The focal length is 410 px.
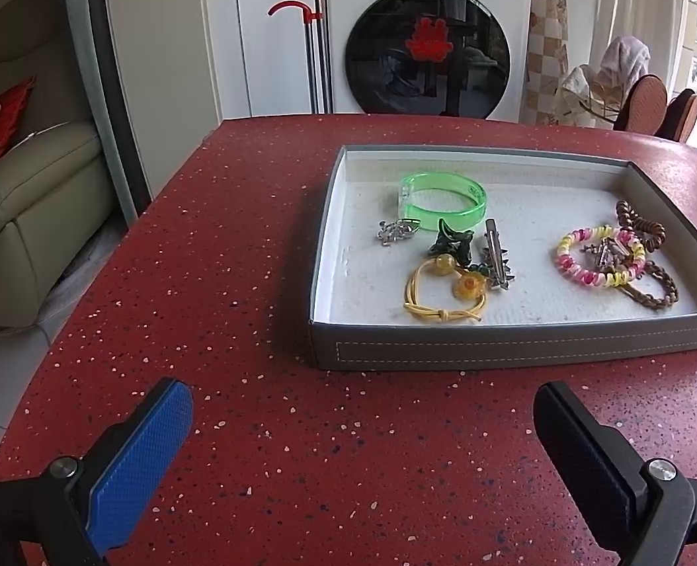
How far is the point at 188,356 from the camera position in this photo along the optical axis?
228mm

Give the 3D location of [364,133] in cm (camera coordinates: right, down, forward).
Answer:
(1.9, -17.7, 46.1)

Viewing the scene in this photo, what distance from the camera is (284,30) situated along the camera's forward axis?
1.034 metres

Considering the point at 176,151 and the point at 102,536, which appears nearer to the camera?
the point at 102,536

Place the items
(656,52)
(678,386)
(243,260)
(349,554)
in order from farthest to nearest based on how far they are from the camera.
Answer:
1. (656,52)
2. (243,260)
3. (678,386)
4. (349,554)

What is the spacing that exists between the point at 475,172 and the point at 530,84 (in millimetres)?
1080

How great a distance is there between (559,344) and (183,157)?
103.0cm

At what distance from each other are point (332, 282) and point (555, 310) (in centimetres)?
14.4

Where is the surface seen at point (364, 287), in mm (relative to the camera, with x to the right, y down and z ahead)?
(10, 3, 260)

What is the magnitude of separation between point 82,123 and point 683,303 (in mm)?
1290

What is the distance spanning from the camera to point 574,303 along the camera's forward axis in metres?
0.235

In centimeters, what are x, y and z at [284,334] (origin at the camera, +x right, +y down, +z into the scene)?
(-3.8, 3.1, 23.8)

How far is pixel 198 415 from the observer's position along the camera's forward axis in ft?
0.649

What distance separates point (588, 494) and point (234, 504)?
149 mm

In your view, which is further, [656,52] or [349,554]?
[656,52]

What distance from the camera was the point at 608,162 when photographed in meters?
0.329

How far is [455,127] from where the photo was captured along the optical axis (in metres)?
0.470

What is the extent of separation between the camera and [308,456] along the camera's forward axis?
0.179 m

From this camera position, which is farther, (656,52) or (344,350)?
(656,52)

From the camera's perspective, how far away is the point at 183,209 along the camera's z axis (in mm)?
355

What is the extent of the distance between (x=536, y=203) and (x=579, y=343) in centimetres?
17.4

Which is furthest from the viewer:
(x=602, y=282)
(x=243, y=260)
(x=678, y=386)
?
(x=243, y=260)

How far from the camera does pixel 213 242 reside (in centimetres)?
31.3
